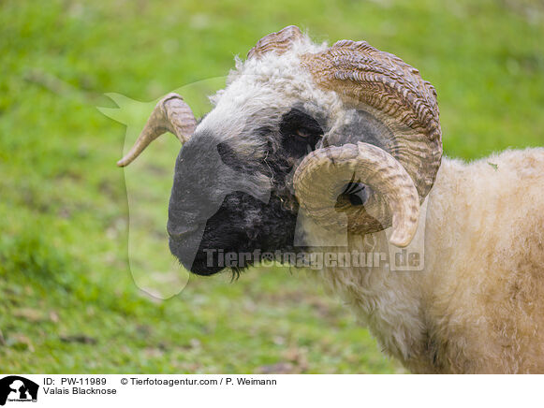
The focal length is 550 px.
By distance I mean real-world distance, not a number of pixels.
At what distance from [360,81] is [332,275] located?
123 centimetres

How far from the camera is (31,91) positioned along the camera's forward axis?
8.99 m

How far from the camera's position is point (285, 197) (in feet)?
11.1

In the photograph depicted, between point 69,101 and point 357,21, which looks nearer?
point 69,101

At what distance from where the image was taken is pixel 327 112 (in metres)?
3.30

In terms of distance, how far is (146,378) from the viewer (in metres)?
3.57

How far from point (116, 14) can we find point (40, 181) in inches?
216

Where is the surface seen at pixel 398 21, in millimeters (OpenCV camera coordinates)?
(2877, -4145, 12474)

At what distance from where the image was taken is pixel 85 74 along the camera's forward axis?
9.85 metres

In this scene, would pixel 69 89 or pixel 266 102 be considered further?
pixel 69 89

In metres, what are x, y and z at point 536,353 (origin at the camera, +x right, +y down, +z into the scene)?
(1.45, 0.82, 3.00)

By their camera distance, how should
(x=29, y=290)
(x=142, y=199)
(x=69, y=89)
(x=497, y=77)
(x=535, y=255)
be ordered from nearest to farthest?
(x=535, y=255), (x=29, y=290), (x=142, y=199), (x=69, y=89), (x=497, y=77)

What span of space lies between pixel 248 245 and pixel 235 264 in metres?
0.20

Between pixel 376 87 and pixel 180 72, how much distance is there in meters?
7.71

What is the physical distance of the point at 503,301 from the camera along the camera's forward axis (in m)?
3.07

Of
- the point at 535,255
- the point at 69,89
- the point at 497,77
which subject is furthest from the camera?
the point at 497,77

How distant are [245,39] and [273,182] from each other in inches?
334

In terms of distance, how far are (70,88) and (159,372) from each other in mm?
6350

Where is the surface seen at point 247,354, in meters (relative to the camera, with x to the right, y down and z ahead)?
(-0.25, 1.56, 5.69)

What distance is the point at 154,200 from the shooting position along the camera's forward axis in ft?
26.3

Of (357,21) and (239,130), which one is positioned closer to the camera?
(239,130)

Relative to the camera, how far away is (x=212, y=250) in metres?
3.46

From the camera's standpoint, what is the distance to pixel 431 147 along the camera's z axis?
3.09m
